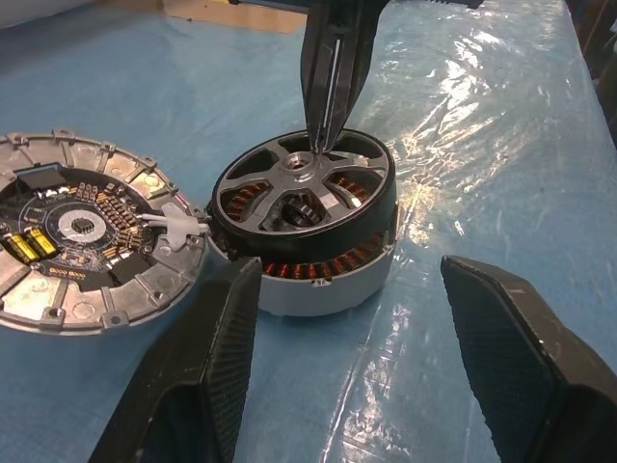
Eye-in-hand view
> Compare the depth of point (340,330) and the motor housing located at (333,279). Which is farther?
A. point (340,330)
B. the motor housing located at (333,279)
A
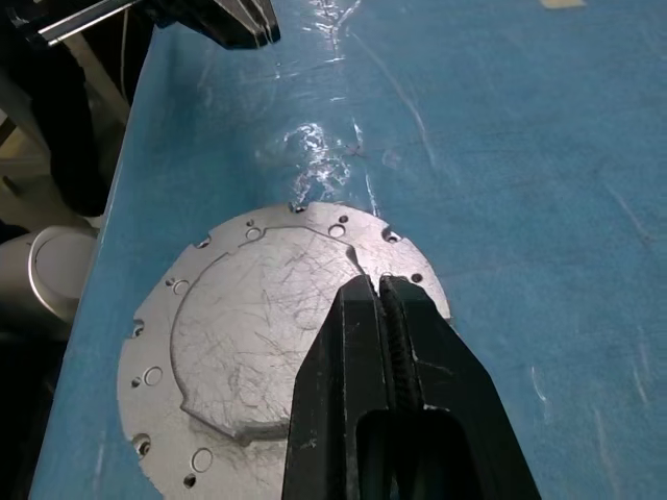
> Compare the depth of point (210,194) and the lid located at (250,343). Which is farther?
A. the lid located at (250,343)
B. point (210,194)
B
